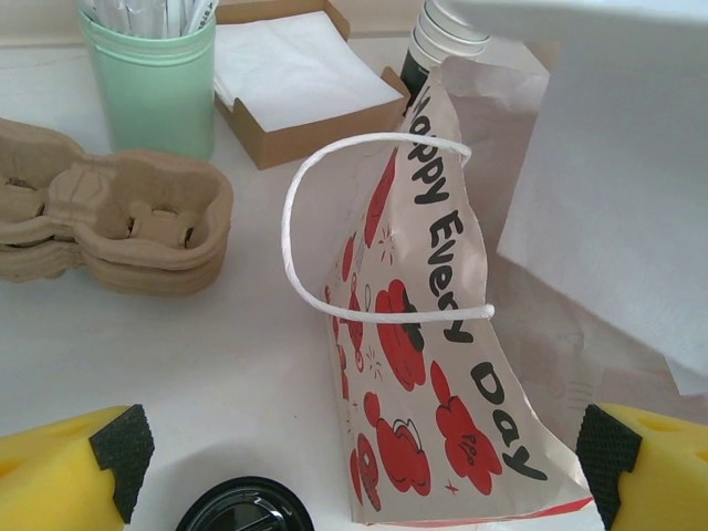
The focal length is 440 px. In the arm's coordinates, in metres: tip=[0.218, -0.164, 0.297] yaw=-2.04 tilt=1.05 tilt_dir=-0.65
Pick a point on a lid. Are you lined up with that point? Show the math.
Lid: at (254, 503)
Where the gripper would land if lowered straight down: (260, 508)
Gap right in the picture ≈ -0.004 m
Gap up in the picture ≈ 0.003 m
Picture right, in the arm's axes = (cos(yaw), sin(yaw)) = (cos(-2.04), sin(-2.04)) = (-0.452, -0.892)
Picture up, in the arm's axes = (-sin(yaw), cos(yaw)) = (0.892, -0.452)
Move = gap right × picture right + gap up × picture up = -0.004 × (-0.452, -0.892) + 0.003 × (0.892, -0.452) = (0.004, 0.002) m
Target = tip + move = (0.218, -0.164) + (0.004, 0.002) = (0.222, -0.162) m
Length of the move = √(0.004² + 0.002²) = 0.004 m
Lined up (within 0.02 m)? 0.004 < 0.02, so yes
